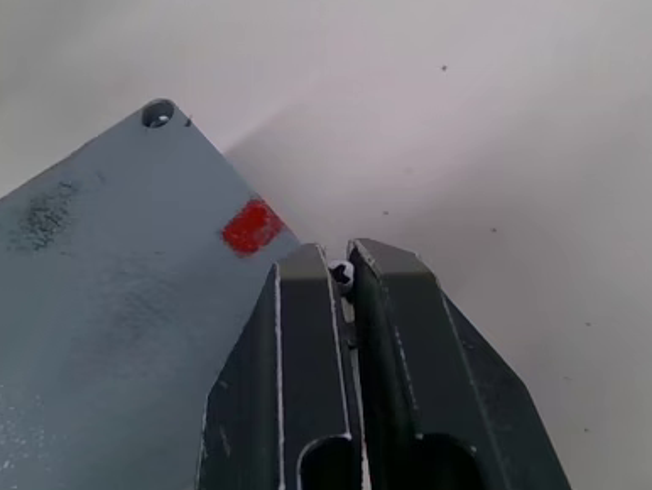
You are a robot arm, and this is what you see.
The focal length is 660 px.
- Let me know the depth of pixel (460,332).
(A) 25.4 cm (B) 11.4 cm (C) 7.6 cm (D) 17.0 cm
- C
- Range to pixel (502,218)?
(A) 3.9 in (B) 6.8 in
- B
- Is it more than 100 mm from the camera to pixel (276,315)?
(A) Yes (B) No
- B
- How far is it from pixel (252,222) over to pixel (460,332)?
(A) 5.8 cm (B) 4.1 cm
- A
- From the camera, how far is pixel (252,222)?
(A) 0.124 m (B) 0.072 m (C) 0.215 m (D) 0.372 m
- A
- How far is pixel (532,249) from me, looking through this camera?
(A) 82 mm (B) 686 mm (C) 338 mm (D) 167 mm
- D
